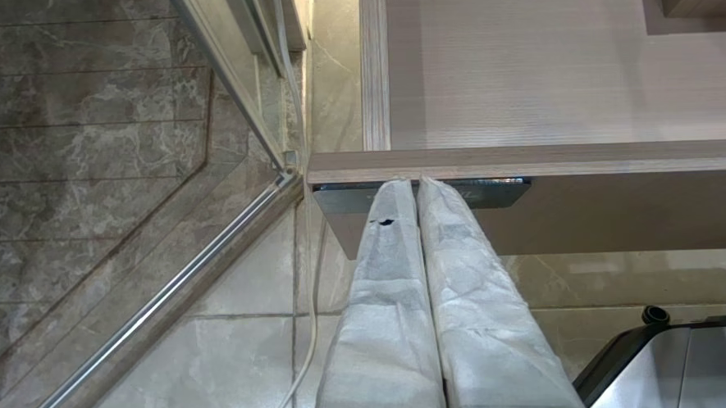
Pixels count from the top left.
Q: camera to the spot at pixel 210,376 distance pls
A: about 643 mm
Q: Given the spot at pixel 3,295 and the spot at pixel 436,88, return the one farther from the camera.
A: the spot at pixel 3,295
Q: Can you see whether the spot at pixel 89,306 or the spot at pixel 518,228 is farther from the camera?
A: the spot at pixel 89,306
